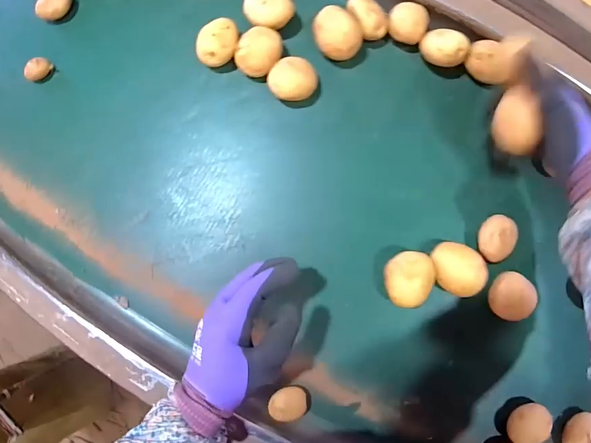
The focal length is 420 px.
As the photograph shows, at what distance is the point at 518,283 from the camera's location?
1.313 ft

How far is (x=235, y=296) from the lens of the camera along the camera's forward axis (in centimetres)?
34.0

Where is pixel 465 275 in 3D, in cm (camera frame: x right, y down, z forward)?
(17.7, 5.7, 40.8)

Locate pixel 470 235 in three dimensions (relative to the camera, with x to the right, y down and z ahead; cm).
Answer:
(20.0, 1.8, 44.9)

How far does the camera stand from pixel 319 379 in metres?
0.436

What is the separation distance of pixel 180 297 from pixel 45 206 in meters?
0.213

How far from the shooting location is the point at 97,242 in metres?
0.466

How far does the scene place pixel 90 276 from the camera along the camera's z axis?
1.514 ft

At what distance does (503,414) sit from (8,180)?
0.706 meters

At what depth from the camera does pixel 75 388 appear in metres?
0.917

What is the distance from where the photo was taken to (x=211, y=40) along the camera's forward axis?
1.427ft

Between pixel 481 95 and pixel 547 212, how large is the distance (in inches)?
6.48

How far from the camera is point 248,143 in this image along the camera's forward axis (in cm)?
46.8

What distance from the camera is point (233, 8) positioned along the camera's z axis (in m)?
0.480

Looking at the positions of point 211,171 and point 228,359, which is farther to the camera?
point 211,171

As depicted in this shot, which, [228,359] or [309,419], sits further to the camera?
[309,419]

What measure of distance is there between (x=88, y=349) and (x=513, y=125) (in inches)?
19.52

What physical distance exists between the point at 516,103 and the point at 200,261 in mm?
370

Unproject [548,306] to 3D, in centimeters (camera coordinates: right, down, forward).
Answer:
(30.3, 10.6, 43.0)

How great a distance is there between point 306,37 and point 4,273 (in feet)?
1.550
